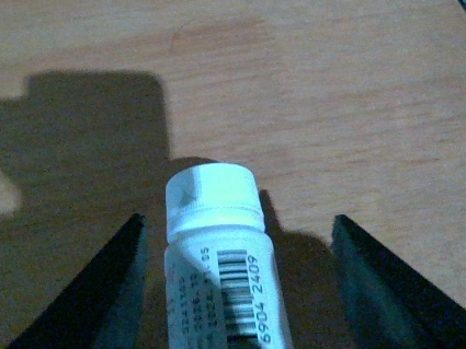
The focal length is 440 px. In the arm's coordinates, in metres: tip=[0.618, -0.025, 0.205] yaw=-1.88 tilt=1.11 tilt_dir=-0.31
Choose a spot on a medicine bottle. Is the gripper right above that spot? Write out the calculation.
Medicine bottle: pixel (217, 286)
Spot straight below the gripper: (235, 230)
Error right in the picture ≈ -0.004 m
Error up in the picture ≈ -0.012 m
Picture right, in the arm's axes = (cos(yaw), sin(yaw)) = (cos(-1.88), sin(-1.88)) = (-0.304, -0.953)
Picture up, in the arm's axes = (-sin(yaw), cos(yaw)) = (0.953, -0.304)
Move = error right × picture right + error up × picture up = -0.004 × (-0.304, -0.953) + (-0.012) × (0.953, -0.304) = (-0.010, 0.007) m
Target = tip + move = (0.618, -0.025) + (-0.010, 0.007) = (0.608, -0.018) m
Length of the move = √((-0.010)² + 0.007²) = 0.012 m
Lined up (within 0.02 m)? 0.012 < 0.02, so yes
